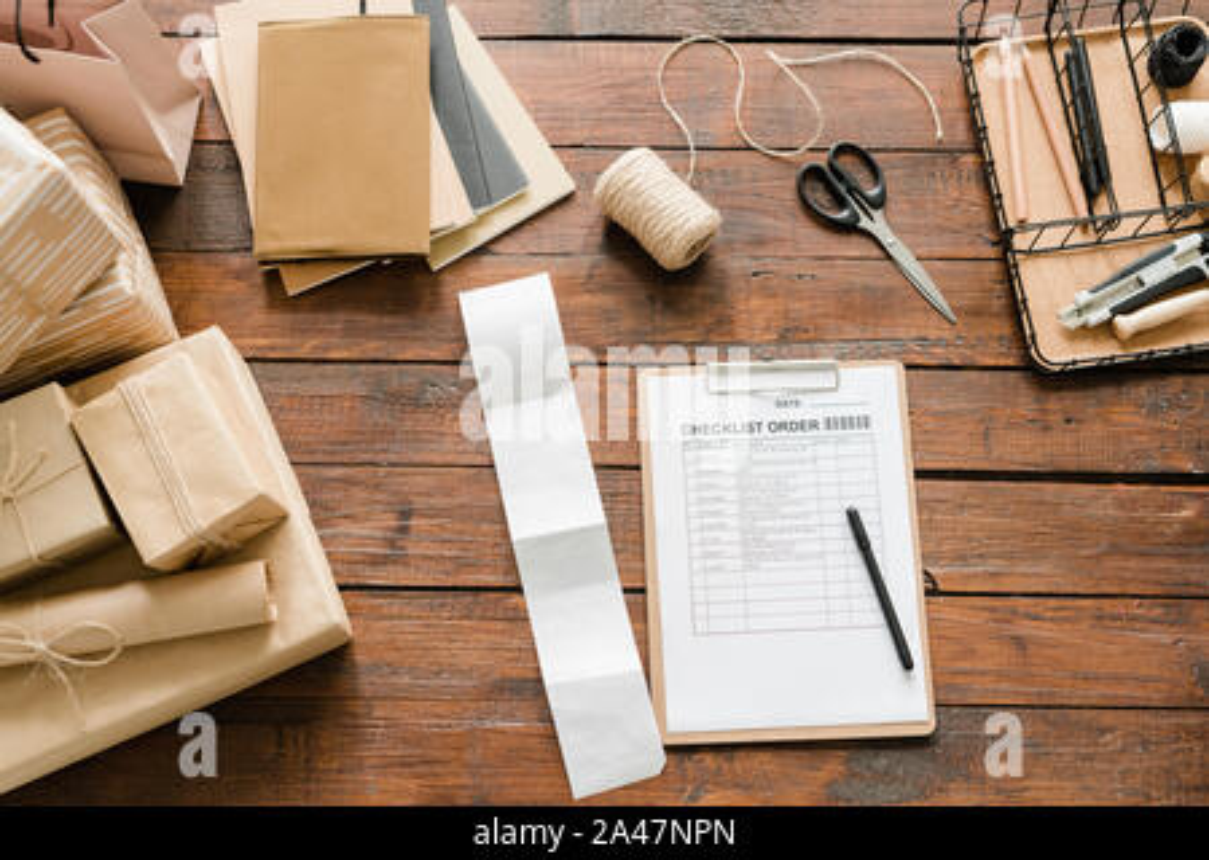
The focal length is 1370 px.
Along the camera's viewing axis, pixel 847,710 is 44.3 inches out.
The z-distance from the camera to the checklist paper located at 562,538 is 45.0 inches.
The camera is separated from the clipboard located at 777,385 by 45.9 inches.
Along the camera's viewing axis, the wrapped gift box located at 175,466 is 40.3 inches out.
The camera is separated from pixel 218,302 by 46.6 inches.
